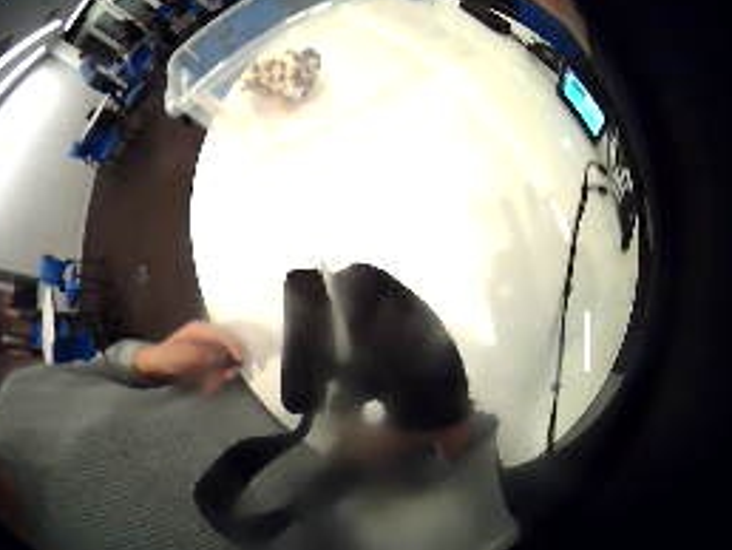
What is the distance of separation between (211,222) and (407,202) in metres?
0.325

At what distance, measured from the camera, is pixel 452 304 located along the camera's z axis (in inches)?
12.09

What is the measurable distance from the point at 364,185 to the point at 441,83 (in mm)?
237

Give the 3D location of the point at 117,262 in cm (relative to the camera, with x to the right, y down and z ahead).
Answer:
(-255.9, -2.2, 133.0)

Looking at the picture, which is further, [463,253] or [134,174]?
[134,174]

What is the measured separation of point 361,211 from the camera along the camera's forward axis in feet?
1.045

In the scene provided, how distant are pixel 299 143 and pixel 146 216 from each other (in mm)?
2162

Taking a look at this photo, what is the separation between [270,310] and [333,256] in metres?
0.122

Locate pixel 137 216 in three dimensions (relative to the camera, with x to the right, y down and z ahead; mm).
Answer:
(-2186, -521, 1309)

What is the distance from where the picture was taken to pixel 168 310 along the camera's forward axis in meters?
1.295

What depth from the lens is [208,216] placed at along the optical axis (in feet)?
1.013

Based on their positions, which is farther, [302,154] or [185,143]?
[185,143]

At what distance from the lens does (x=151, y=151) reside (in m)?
1.294

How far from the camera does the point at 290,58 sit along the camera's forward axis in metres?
0.201

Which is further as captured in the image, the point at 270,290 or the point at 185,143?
the point at 185,143

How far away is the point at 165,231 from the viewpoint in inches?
50.68

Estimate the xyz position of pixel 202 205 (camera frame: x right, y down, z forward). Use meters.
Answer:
(-0.290, -0.125, 0.310)

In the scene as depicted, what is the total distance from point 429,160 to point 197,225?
1.335 ft

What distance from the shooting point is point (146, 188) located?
4.272ft

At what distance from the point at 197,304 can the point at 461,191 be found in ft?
5.533

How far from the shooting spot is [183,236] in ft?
4.202
